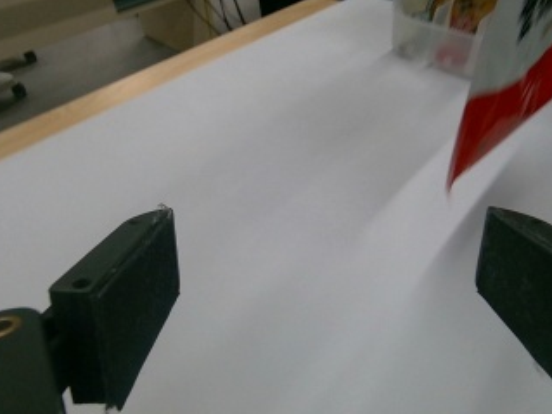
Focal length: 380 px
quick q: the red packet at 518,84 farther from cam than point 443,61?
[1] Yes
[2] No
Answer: 2
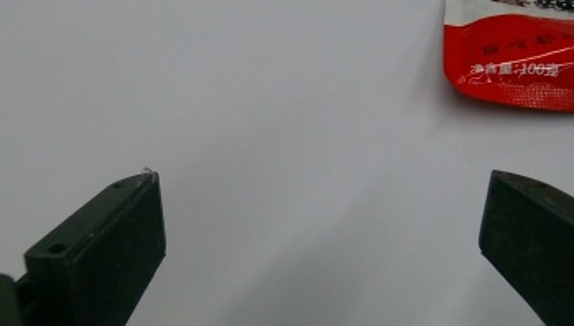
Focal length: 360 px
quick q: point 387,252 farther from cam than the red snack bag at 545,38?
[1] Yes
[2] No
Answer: 2
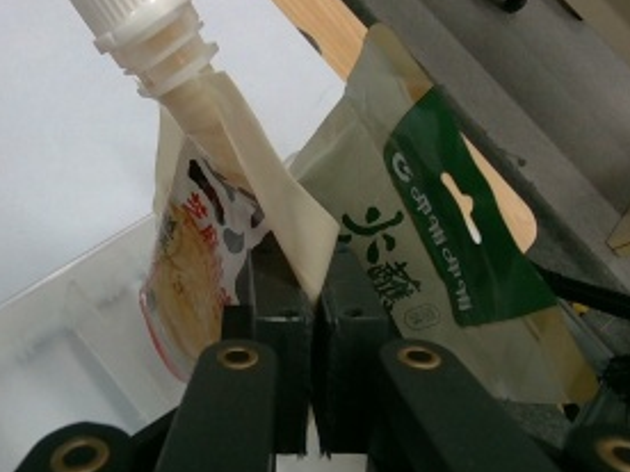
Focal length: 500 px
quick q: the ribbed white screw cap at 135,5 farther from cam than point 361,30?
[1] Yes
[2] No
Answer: 2
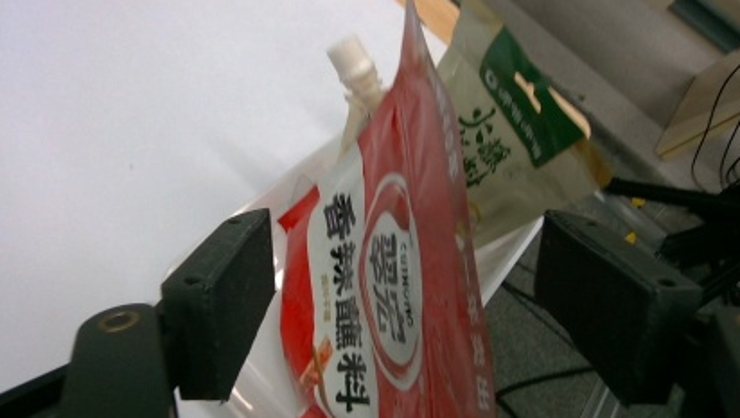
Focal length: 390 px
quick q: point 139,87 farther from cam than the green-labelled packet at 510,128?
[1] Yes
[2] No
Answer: 1
